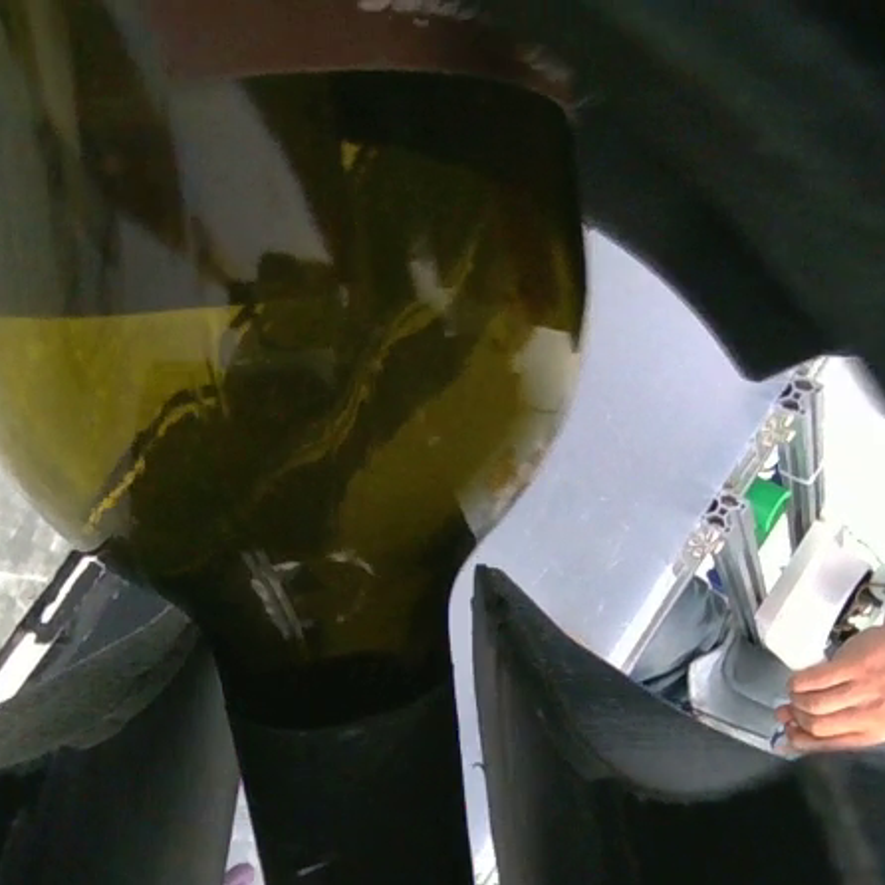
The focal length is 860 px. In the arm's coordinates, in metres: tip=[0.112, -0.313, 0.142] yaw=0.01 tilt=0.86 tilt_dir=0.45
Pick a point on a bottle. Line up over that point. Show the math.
Bottle: pixel (249, 207)
Going straight down, the gripper lands at: (22, 359)
Offset right in the image ≈ -0.035 m, ignoring height (the point only appears right of the landing spot because of the viewpoint)
Offset up in the image ≈ 0.074 m
Image right, in the arm's axes = (cos(yaw), sin(yaw)) = (cos(0.01), sin(0.01)) = (1.000, 0.010)
Image up, in the arm's axes = (-sin(yaw), cos(yaw)) = (-0.010, 1.000)
Move = offset right * image right + offset up * image up = -0.035 * (1.000, 0.010) + 0.074 * (-0.010, 1.000) = (-0.036, 0.074) m
New position = tip + move = (0.112, -0.313) + (-0.036, 0.074) = (0.076, -0.239) m
Length of the move = sqrt((-0.036)^2 + 0.074^2) = 0.082 m
Lined up to begin with (within 0.02 m)? 0.082 >= 0.02, so no
